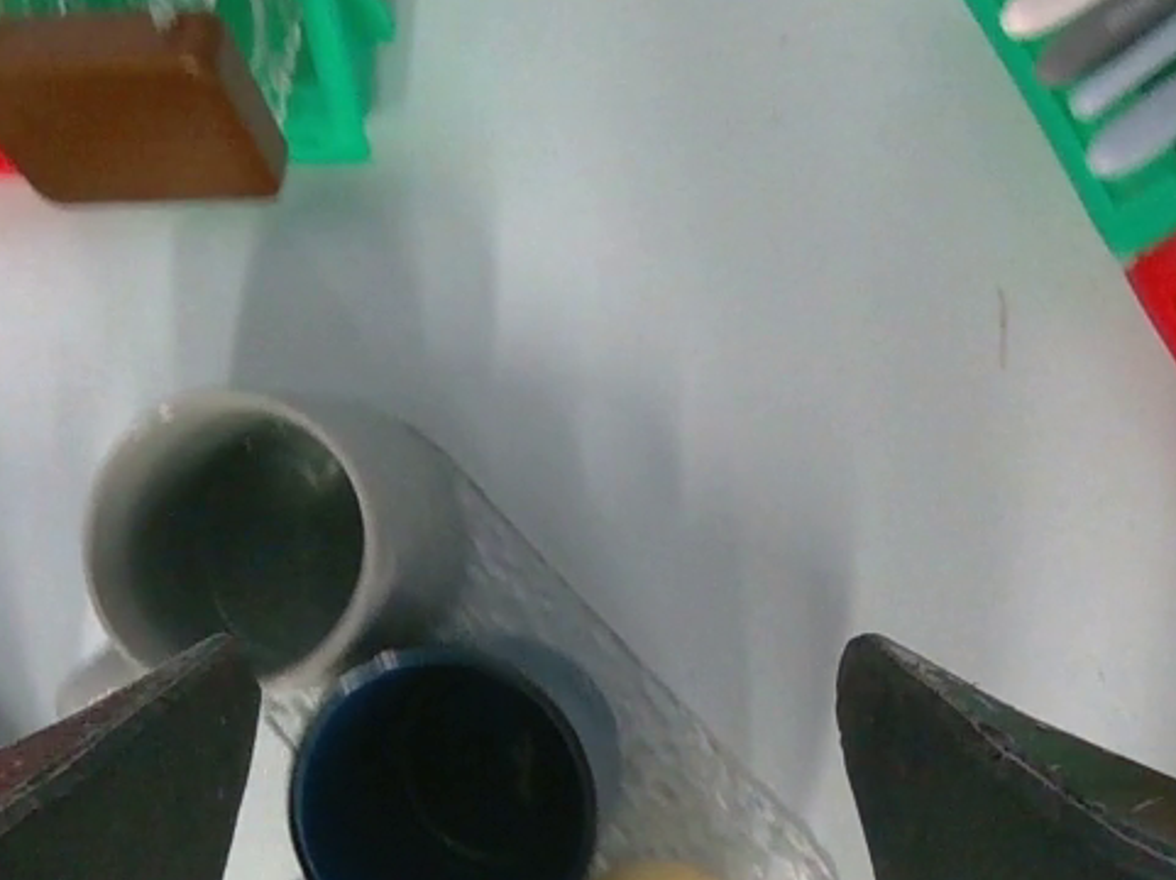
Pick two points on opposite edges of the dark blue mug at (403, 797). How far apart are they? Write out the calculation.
True size ~ 9.0 cm
Opposite edges: (289, 789), (608, 813)
Apparent size = sqrt((608 - 289)**2 + (813 - 789)**2) = 320 px
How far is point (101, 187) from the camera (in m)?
0.317
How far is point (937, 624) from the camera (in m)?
0.348
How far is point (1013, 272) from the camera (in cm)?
34.5
